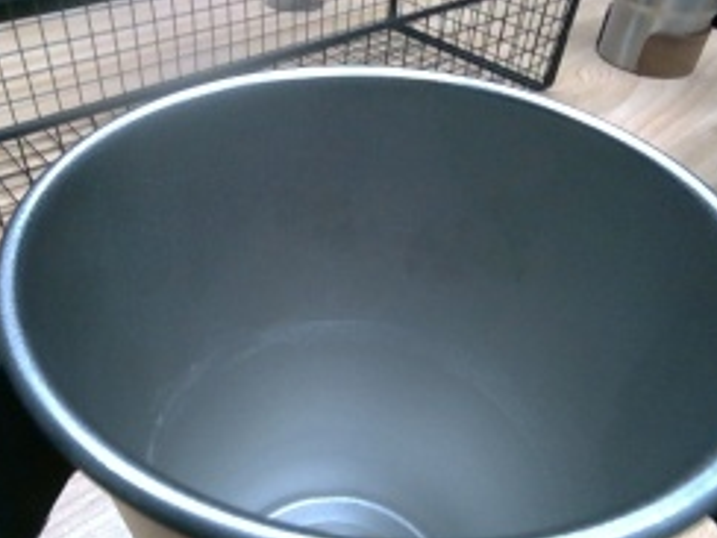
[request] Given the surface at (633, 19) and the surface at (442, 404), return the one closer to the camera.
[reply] Closer: the surface at (442, 404)
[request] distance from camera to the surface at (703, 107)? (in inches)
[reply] It's 17.0 inches away.
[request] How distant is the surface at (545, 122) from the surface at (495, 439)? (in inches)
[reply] Best guess: 2.4 inches.
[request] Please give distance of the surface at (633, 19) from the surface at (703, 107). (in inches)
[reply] It's about 3.0 inches.
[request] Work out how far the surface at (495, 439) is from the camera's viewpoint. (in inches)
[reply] The surface at (495, 439) sits about 4.8 inches away.
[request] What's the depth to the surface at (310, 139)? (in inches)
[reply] 3.9 inches, roughly.
